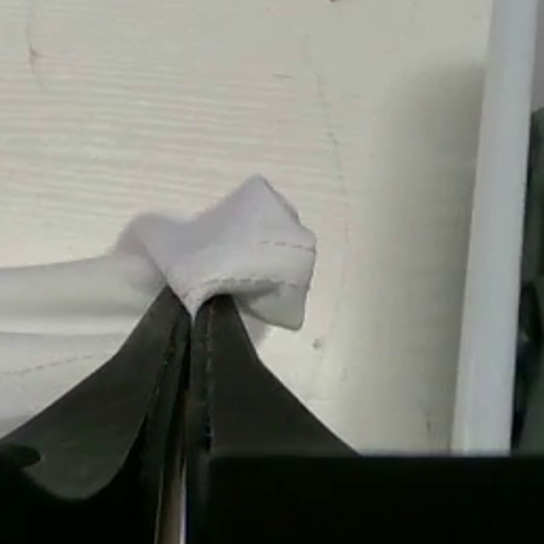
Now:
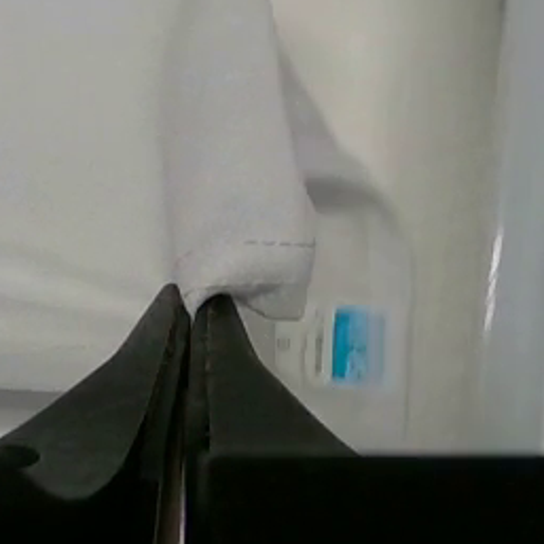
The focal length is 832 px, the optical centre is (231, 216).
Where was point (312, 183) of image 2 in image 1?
out of view
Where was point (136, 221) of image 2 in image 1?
out of view
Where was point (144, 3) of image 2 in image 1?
hidden
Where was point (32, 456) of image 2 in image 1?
on the gripper
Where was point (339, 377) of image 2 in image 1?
out of view
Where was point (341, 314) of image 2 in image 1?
out of view
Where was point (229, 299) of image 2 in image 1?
on the gripper
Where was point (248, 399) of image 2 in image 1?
on the gripper
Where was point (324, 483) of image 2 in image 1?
on the gripper
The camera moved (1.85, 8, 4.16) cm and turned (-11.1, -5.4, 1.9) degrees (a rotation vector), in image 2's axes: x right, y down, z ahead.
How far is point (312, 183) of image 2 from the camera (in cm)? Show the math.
Same point in image 1: out of view, so can't triangulate
Depth ~ 24.6 cm
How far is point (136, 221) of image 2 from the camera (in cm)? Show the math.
Same point in image 1: out of view, so can't triangulate
Depth ~ 20.1 cm
